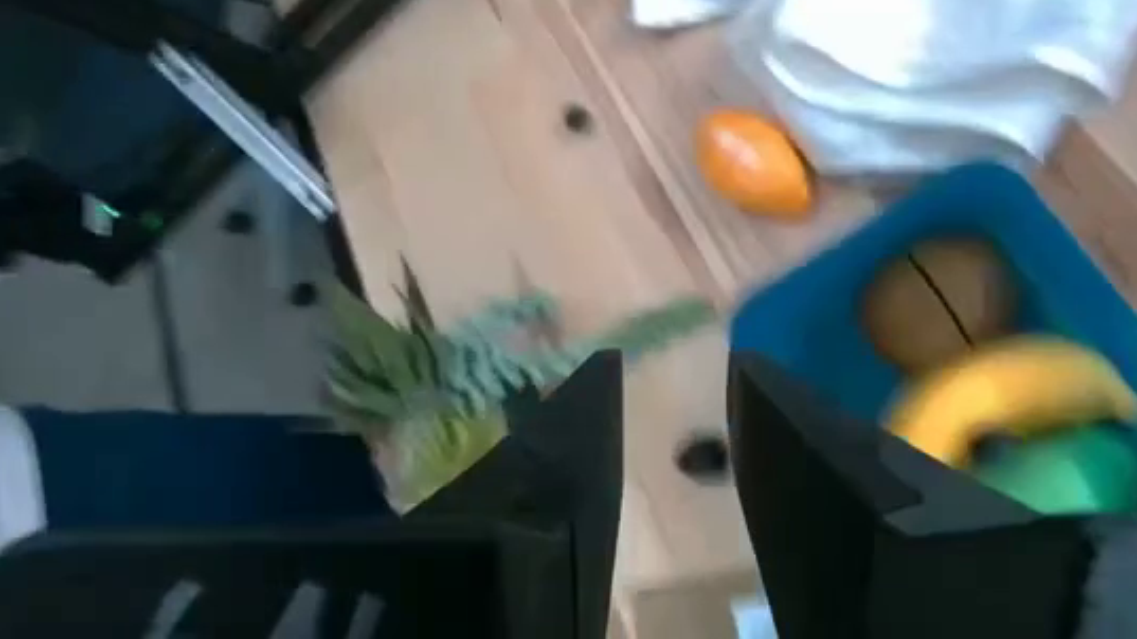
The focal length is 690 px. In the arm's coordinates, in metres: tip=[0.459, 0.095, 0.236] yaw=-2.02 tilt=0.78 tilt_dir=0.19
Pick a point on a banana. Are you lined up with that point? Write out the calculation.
Banana: pixel (1034, 384)
Going straight down, the gripper lands at: (900, 409)
Gap right in the image ~ 0.049 m
Gap up in the image ~ 0.008 m
Image right, in the arm's axes = (cos(yaw), sin(yaw)) = (cos(-2.02), sin(-2.02)) = (-0.434, -0.901)
Image up, in the arm's axes = (-sin(yaw), cos(yaw)) = (0.901, -0.434)
Move = gap right * image right + gap up * image up = 0.049 * (-0.434, -0.901) + 0.008 * (0.901, -0.434) = (-0.014, -0.048) m
Target = tip + move = (0.459, 0.095) + (-0.014, -0.048) = (0.445, 0.047) m
Length of the move = sqrt((-0.014)**2 + (-0.048)**2) = 0.050 m
Lined up (within 0.02 m)? 0.050 >= 0.02, so no
